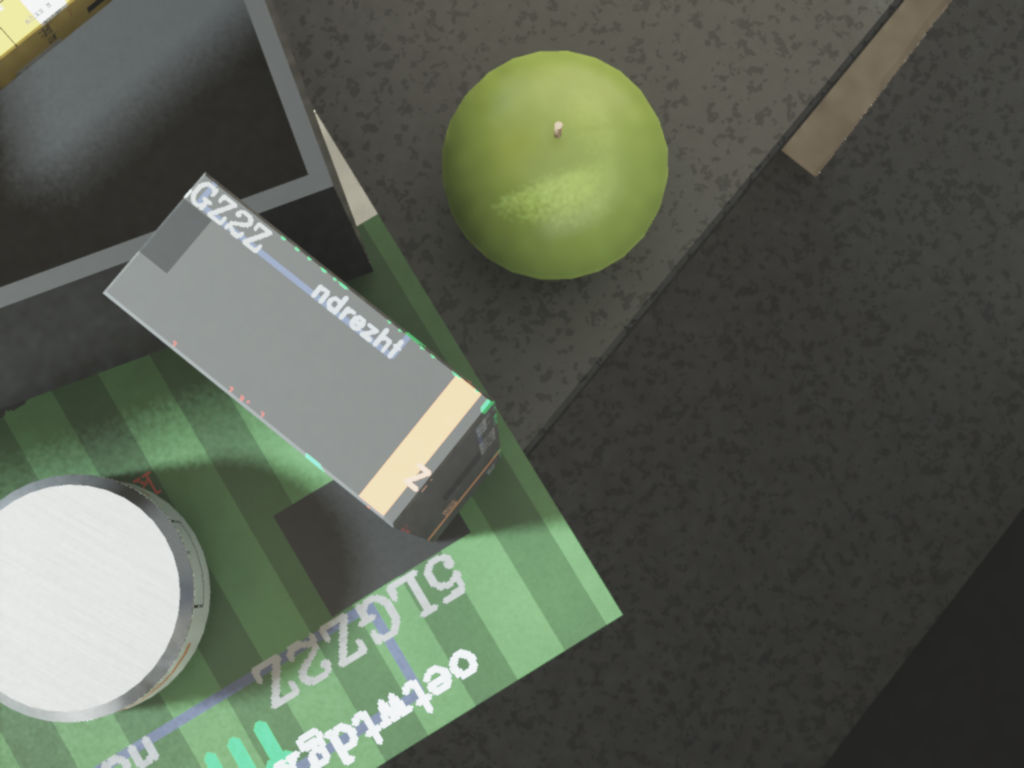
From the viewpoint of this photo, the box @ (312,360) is thirty-five centimetres away.
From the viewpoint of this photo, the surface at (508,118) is forty-seven centimetres away.
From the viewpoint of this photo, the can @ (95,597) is forty-nine centimetres away.
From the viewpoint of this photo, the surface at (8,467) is fifty-three centimetres away.
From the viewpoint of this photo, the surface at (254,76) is fifty-four centimetres away.
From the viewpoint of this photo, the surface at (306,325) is thirty-five centimetres away.
